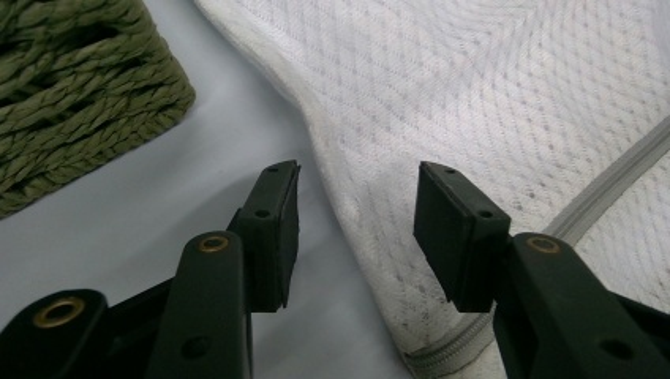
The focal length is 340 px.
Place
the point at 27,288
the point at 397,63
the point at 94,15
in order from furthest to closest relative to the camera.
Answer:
the point at 397,63 > the point at 27,288 > the point at 94,15

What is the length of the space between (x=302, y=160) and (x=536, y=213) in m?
0.090

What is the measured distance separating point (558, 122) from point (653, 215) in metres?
0.052

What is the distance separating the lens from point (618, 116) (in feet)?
0.469

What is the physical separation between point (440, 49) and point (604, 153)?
0.261ft

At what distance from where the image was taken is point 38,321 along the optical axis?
0.176ft

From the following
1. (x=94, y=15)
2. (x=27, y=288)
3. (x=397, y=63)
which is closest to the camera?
(x=94, y=15)

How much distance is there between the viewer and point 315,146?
0.118 meters

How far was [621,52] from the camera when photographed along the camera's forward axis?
15.0 centimetres

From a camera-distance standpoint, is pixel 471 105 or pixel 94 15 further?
pixel 471 105

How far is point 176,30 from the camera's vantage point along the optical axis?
122mm

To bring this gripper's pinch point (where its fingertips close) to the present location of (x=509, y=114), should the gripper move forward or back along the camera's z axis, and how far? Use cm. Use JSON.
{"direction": "forward", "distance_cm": 2.4}

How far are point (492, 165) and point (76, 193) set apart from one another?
14.2 centimetres

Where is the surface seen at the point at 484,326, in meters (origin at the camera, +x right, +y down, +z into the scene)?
(0.047, 0.043, 0.107)

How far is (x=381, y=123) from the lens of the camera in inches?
4.89

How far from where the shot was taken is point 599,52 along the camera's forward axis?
14.9 centimetres

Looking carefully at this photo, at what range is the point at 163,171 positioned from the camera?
11.2 centimetres

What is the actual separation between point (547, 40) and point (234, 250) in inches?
6.12

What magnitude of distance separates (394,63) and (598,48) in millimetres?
96

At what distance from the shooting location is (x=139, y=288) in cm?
10.4

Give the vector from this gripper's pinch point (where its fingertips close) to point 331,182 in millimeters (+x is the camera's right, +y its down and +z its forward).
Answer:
(-11, -4, 5)

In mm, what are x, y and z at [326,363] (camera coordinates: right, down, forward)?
(-3, 55, 108)

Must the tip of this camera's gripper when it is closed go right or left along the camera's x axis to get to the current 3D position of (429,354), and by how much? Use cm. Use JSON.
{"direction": "right", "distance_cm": 2.1}

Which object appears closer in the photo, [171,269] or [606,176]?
[171,269]

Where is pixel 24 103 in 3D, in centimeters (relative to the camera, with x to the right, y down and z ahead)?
(-6.6, -1.8, 7.3)

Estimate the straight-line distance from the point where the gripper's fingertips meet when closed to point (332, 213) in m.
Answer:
0.013
